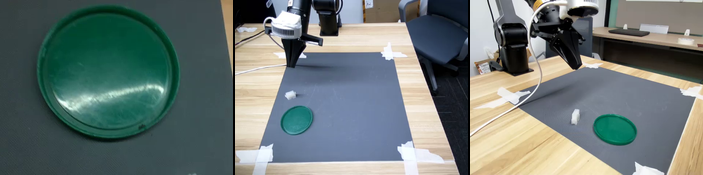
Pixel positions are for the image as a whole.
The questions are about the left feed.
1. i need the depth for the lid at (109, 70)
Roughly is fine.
233 mm
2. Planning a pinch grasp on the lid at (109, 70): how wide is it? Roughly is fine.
87 mm
